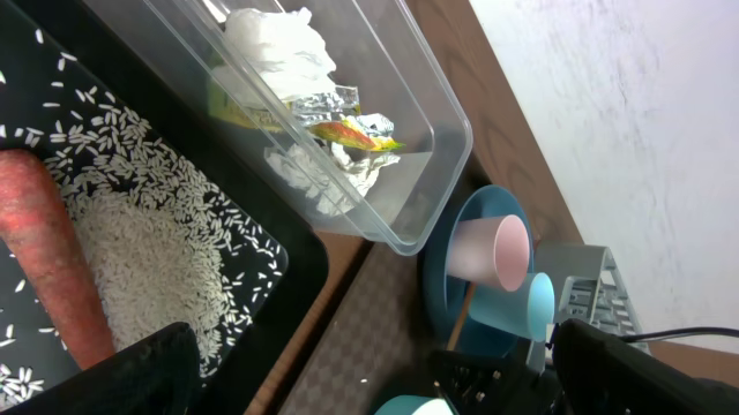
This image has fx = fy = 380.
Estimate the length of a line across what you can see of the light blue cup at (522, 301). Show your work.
True span ≈ 9.6 cm
Edge pixels: (476, 288), (553, 311)
Span in the image = √((553 - 476)² + (311 - 288)²) = 80 px
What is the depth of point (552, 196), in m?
0.680
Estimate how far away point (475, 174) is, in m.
0.486
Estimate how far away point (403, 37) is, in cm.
26.7
